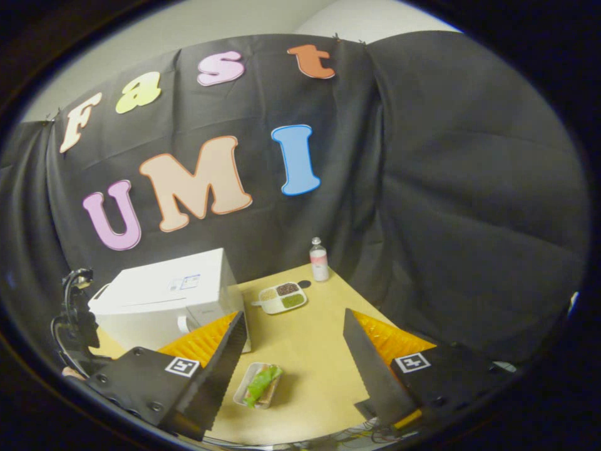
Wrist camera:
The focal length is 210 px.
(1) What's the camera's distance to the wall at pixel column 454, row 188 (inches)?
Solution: 22.6
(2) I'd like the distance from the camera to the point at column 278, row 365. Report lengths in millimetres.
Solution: 395
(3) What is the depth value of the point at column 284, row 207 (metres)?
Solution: 0.789
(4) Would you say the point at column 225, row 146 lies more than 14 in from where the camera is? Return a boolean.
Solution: true
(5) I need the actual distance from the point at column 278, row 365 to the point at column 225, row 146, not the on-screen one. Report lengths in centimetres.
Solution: 79.6
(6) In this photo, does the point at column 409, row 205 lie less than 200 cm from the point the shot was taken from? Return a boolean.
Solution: true
